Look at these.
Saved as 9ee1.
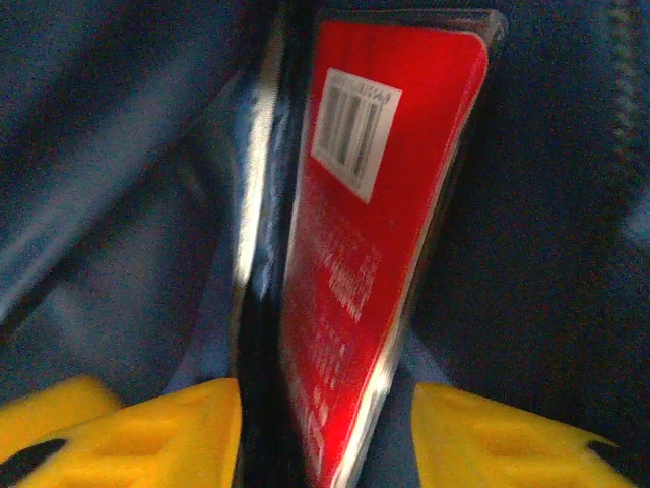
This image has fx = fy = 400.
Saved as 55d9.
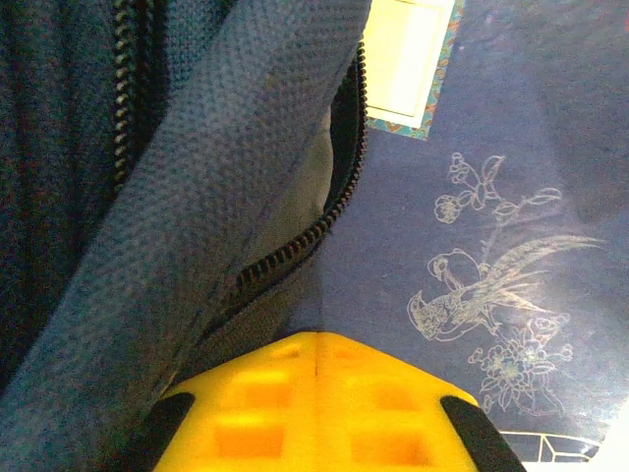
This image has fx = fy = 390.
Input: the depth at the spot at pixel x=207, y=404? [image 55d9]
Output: 0.061 m.
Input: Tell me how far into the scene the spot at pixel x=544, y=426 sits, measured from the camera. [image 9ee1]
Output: 0.069 m.
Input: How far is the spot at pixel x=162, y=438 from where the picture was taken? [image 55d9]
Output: 0.053 m.
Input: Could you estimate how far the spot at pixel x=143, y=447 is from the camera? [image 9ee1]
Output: 0.072 m.
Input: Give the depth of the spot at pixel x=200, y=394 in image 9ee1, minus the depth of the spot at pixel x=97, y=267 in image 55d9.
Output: 0.028 m.
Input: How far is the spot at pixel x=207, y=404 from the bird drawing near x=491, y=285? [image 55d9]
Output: 0.087 m.
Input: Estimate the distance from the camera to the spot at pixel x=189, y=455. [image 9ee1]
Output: 0.063 m.
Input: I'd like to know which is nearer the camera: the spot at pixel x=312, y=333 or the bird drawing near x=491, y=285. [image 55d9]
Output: The spot at pixel x=312, y=333.
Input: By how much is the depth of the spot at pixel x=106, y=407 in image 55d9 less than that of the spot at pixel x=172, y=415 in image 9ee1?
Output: 0.021 m.
